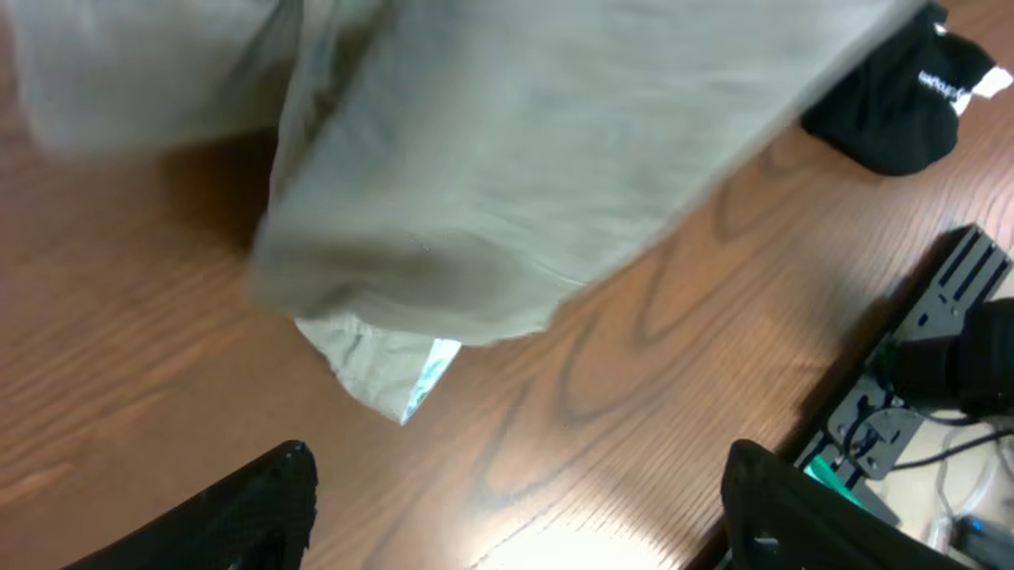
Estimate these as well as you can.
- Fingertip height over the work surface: 33.2 cm
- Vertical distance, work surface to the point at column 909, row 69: 5.7 cm
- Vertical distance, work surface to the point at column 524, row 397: 0.0 cm
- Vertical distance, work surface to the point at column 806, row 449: 2.1 cm
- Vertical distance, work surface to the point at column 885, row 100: 4.9 cm
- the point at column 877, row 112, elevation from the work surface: 4.5 cm
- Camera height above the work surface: 43.1 cm
